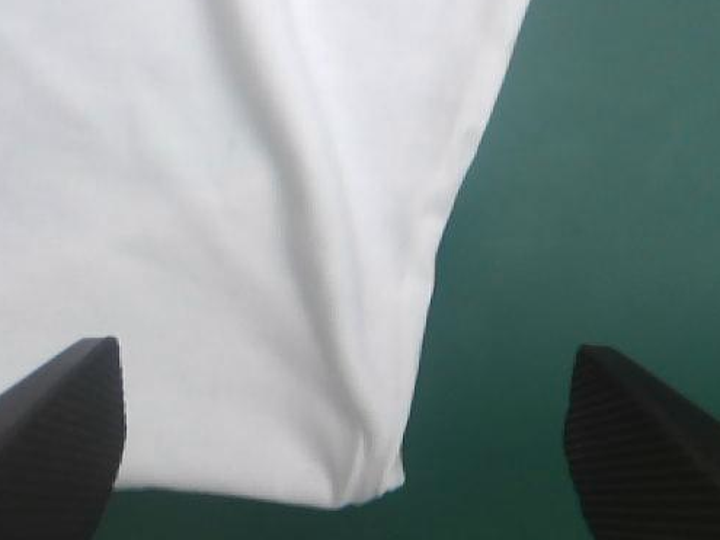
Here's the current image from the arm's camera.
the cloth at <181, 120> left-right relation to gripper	Left.
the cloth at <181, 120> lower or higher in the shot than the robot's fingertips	Higher.
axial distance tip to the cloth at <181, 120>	11.6 centimeters.
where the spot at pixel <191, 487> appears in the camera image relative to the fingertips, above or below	Below.
